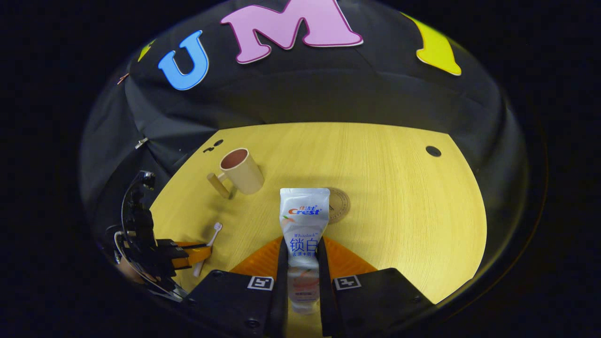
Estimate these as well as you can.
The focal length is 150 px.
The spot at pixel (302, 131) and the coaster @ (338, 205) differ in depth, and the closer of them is the coaster @ (338, 205).
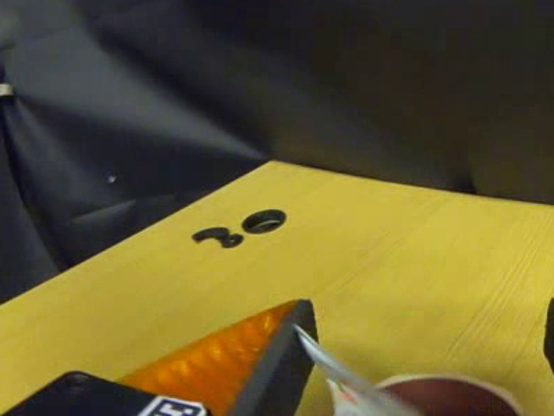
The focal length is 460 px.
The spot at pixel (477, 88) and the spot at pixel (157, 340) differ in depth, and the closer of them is the spot at pixel (477, 88).
